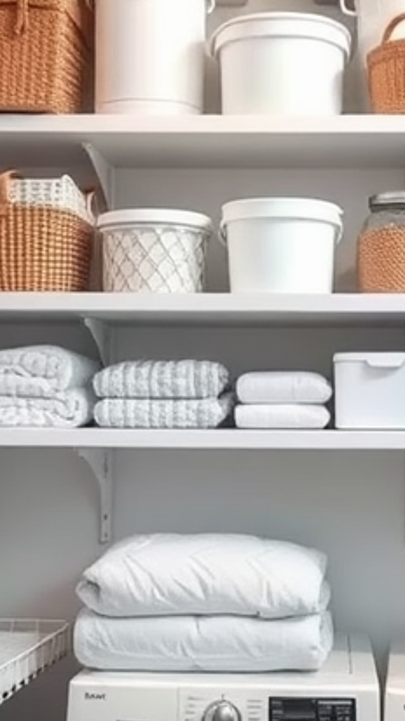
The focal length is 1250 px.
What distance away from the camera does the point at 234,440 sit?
2.29 metres

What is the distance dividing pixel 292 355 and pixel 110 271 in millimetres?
493

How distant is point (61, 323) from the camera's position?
2.70 m

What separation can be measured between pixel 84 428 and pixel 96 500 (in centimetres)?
40

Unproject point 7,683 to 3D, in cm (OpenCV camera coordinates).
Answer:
(-34, 57, 219)

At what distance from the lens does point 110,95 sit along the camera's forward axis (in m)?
2.37

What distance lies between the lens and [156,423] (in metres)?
2.33

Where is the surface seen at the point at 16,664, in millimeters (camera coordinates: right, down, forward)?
(-332, 544, 2237)

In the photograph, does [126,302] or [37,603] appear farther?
[37,603]

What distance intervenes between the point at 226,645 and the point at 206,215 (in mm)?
883

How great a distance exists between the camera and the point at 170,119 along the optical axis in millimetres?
2330

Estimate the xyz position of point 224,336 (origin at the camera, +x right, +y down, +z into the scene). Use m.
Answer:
(0.05, -0.05, 2.69)

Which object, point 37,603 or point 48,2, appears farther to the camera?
point 37,603

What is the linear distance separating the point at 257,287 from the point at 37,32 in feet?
2.03

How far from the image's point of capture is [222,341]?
2.68m

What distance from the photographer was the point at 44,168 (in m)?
2.71

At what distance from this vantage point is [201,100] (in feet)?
7.94

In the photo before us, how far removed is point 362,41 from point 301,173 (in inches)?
14.3

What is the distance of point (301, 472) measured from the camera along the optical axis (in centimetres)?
266

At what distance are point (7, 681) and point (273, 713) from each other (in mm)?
468
